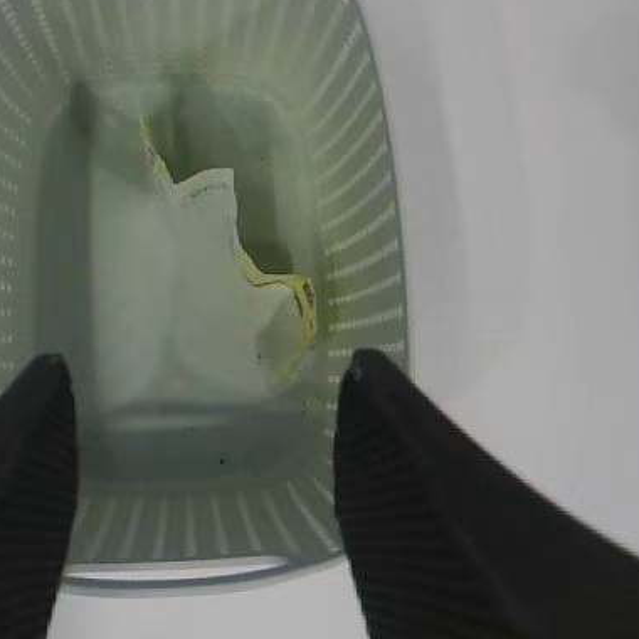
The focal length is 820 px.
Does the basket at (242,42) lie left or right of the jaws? Right, judging by the image.
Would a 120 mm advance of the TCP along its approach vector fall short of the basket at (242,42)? yes
